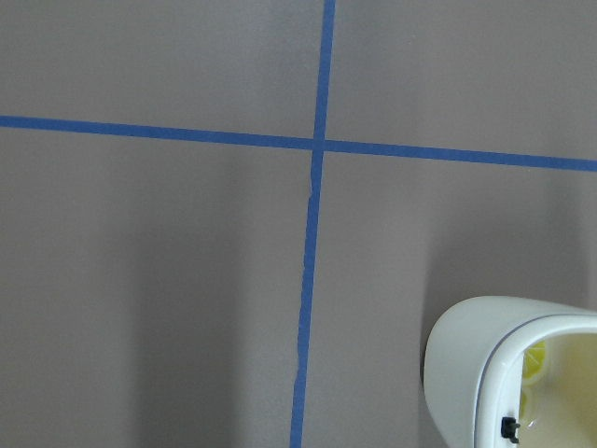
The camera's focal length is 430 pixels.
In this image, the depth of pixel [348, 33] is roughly 38.5 centimetres.
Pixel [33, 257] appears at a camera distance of 37.3 centimetres.
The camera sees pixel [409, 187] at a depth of 38.1 centimetres.
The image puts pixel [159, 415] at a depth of 37.0 centimetres.
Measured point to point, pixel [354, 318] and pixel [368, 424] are 9.1 centimetres apart.
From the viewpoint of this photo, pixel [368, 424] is 37.3 centimetres away.
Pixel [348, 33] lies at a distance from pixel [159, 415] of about 37.3 centimetres.
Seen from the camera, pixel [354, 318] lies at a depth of 37.6 centimetres.
